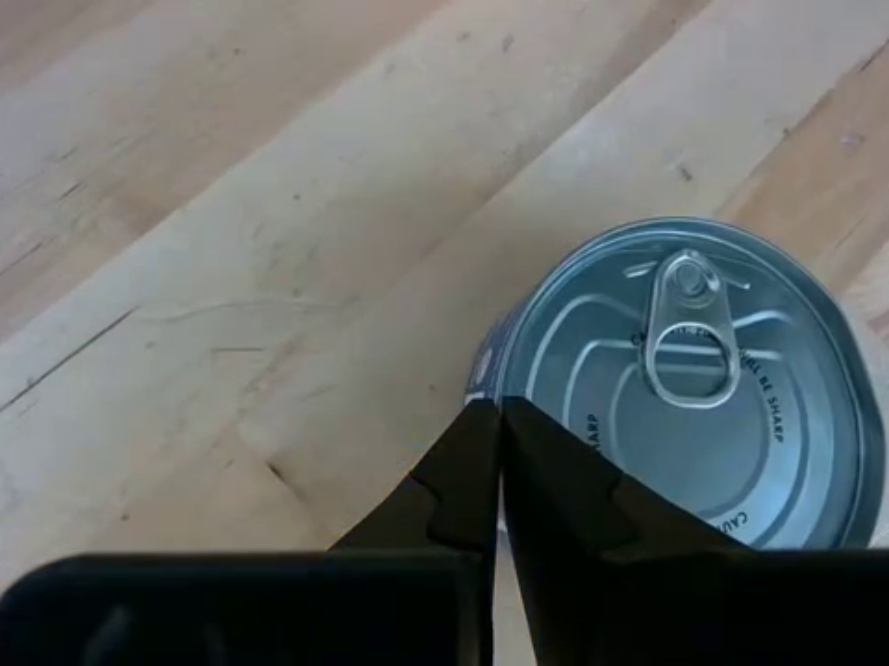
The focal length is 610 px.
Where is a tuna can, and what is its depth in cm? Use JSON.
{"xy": [675, 343], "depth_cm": 12.3}
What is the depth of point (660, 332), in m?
0.123
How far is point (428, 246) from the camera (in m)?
0.147
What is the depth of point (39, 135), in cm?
13.3
